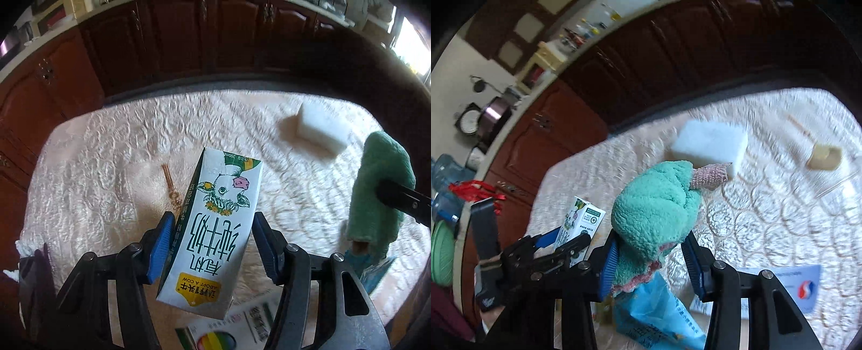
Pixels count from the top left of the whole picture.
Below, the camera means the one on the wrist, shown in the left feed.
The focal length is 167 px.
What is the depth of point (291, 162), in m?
0.204
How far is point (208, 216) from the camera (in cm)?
9.9
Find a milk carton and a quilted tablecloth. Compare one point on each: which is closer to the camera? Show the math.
Milk carton: at (215, 228), depth ≈ 9.7 cm
Quilted tablecloth: at (108, 161), depth ≈ 20.0 cm
Compare the depths: 9.7 < 20.0
Closer to the camera: milk carton
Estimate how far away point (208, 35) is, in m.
0.778
